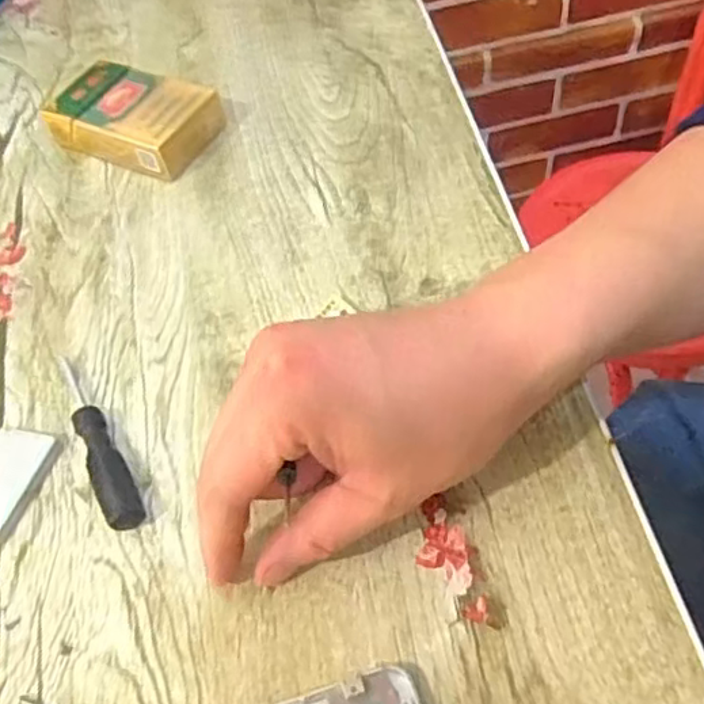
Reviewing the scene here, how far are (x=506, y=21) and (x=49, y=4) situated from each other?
685 millimetres

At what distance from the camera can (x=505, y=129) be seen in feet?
3.985

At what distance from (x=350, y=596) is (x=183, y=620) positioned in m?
0.066

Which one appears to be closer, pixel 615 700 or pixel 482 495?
pixel 615 700

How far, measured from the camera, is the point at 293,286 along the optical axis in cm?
39.5

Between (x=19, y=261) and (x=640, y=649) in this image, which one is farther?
(x=19, y=261)

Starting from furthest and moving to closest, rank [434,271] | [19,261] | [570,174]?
1. [570,174]
2. [19,261]
3. [434,271]

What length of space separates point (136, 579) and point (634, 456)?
275 millimetres

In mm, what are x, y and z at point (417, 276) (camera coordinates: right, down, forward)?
(33, -36, 389)

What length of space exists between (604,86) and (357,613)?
43.24 inches

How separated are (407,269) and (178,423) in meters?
0.135

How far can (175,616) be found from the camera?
0.301 meters

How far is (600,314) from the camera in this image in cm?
28.0

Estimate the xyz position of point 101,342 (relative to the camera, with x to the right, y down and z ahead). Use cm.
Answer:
(-12.1, -0.3, 39.2)

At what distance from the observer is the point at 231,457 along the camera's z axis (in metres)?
0.261

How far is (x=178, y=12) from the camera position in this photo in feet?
1.860

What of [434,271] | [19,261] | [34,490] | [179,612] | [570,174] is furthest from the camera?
[570,174]

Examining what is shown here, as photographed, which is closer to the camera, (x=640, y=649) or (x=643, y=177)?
(x=640, y=649)

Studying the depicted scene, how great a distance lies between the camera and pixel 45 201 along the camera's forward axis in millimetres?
461

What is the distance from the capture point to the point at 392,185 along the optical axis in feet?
1.414

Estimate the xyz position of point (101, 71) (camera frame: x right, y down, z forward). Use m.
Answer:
(-0.145, -0.162, 0.490)

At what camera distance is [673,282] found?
288 mm

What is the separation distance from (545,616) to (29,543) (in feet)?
0.700
